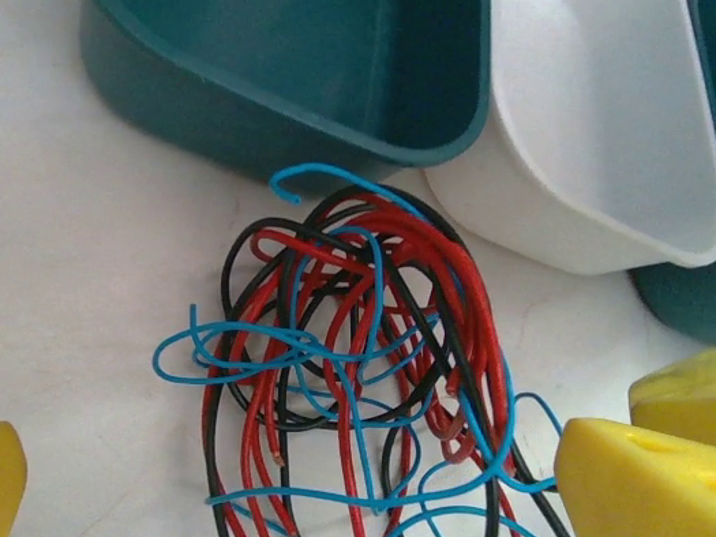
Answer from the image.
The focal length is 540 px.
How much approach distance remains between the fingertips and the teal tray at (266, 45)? 8.0 in
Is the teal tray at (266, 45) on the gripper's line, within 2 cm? nope
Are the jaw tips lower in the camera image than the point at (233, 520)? nope
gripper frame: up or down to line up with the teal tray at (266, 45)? up
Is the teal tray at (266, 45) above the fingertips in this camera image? yep
